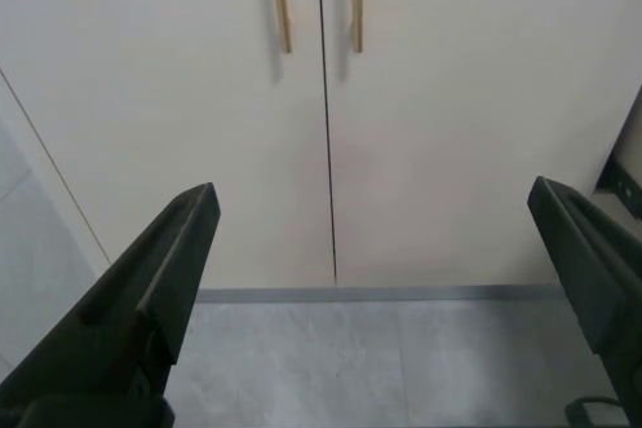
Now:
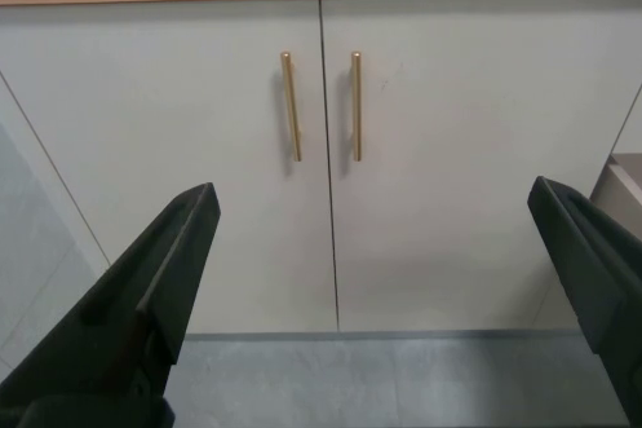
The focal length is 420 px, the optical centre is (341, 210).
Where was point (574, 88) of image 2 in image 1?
out of view
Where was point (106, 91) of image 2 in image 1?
out of view
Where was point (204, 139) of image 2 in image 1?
[177, 27]
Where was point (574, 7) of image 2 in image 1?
out of view
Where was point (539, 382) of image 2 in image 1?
[557, 343]
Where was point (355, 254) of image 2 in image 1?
[355, 186]
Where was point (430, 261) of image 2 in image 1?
[439, 196]
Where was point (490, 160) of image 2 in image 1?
[510, 62]
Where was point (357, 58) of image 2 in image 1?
out of view
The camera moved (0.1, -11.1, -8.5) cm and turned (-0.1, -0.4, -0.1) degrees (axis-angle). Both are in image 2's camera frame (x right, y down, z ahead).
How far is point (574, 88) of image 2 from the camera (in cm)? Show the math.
Match in image 1: out of view, so can't triangulate
Depth by eye ≈ 51.8 cm
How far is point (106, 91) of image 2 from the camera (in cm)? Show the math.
Match in image 1: out of view, so can't triangulate
Depth by eye ≈ 50.5 cm
